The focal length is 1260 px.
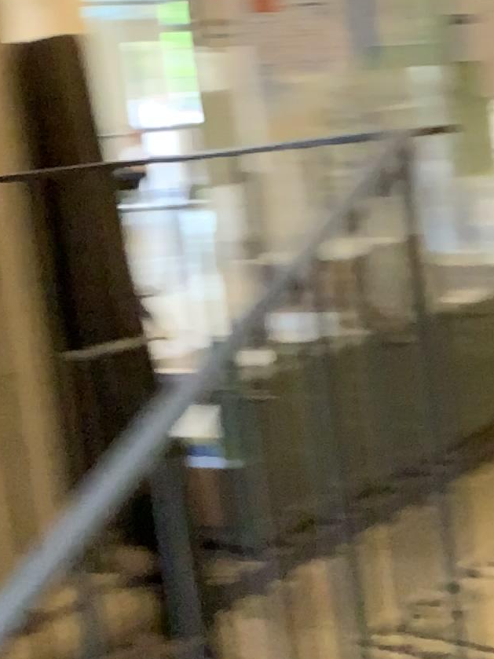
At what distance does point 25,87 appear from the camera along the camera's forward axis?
239 centimetres

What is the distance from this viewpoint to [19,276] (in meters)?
2.20

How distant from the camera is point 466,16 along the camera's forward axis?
3.87 meters

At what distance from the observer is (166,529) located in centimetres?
152

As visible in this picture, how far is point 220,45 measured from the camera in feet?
9.70

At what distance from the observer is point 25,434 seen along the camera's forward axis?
7.26ft

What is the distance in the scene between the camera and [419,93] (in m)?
3.68

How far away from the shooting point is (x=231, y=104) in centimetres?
298
